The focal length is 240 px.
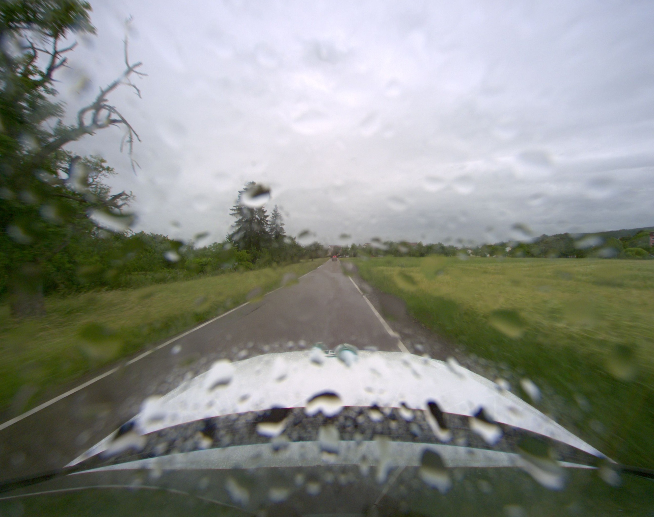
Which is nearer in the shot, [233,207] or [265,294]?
[265,294]

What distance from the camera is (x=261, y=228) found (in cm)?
5244

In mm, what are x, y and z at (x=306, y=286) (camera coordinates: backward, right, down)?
(-13850, -1394, 1623)

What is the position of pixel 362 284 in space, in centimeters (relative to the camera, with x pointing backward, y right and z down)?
(-1385, 173, 150)

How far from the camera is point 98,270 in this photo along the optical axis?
1307 centimetres

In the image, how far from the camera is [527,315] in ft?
11.1

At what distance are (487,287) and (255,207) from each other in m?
53.7

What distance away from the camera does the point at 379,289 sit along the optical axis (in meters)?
11.0

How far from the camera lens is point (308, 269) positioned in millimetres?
32715

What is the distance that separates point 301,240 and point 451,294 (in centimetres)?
6598

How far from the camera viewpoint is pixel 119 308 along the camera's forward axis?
734 cm

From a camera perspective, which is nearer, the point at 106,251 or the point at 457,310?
the point at 457,310

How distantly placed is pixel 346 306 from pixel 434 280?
334 centimetres

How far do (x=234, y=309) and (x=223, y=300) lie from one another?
39.0 inches

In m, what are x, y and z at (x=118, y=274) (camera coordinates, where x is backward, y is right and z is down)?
(-14.49, -12.64, 1.03)

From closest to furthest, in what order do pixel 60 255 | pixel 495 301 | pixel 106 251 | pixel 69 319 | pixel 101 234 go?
pixel 495 301 < pixel 69 319 < pixel 60 255 < pixel 101 234 < pixel 106 251

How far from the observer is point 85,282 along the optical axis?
498 inches

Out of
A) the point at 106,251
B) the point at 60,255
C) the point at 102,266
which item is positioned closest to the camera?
the point at 60,255

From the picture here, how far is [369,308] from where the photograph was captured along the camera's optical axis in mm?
7217

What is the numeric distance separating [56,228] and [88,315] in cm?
242

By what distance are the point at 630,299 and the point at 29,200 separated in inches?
577

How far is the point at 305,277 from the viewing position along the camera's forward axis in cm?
2091
